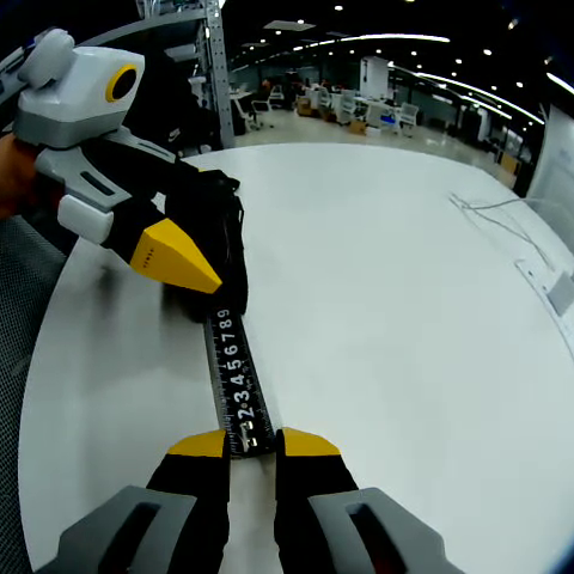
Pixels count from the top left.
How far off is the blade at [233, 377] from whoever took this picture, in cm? Its depth is about 12.4 cm.
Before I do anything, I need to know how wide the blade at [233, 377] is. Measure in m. 0.023 m, roughly.
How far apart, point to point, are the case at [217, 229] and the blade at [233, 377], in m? Around 0.087 m, point to point.
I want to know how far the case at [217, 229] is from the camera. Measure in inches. I'd say 5.8 in.
